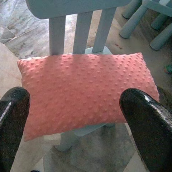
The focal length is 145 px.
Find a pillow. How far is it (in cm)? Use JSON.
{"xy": [86, 90], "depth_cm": 38.4}
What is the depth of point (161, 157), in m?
0.07
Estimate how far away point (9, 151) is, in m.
0.07
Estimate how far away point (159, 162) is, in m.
0.07
